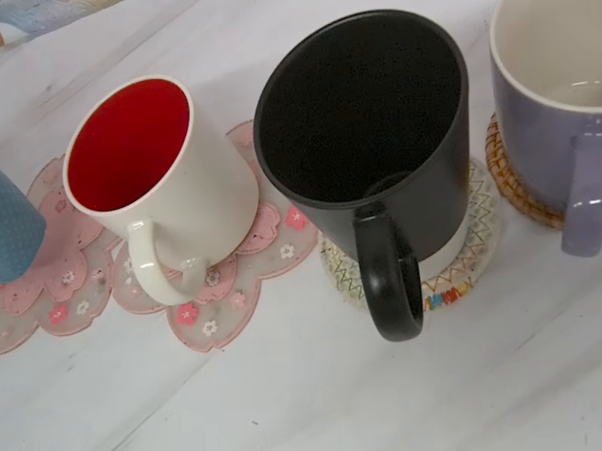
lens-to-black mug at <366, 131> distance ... 10.4 inches
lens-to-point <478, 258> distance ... 10.2 inches
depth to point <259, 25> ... 16.6 inches
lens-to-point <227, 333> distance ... 12.1 inches
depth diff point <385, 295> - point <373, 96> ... -2.6 inches
